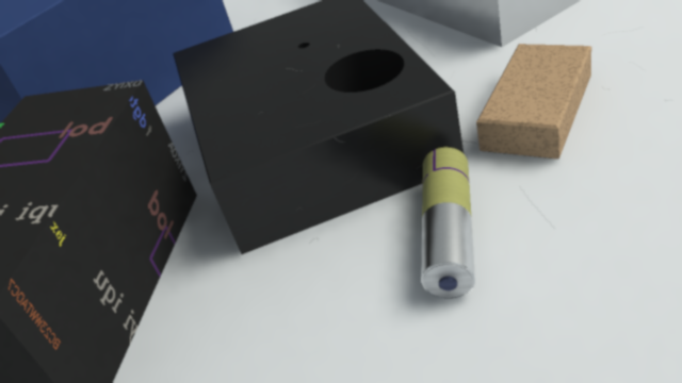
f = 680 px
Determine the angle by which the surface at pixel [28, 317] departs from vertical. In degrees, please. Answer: approximately 0 deg
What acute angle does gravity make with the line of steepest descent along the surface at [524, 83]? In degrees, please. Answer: approximately 90 deg
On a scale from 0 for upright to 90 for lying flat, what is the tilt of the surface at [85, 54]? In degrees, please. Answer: approximately 0 deg
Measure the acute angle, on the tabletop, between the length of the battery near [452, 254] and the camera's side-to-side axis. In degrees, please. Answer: approximately 84 deg
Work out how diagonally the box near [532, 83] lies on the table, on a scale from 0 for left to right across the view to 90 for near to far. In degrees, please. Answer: approximately 63 deg
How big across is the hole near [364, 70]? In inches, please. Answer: approximately 1in
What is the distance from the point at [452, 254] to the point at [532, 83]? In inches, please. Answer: approximately 3in
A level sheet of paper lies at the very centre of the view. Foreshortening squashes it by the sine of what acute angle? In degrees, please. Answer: approximately 38 deg
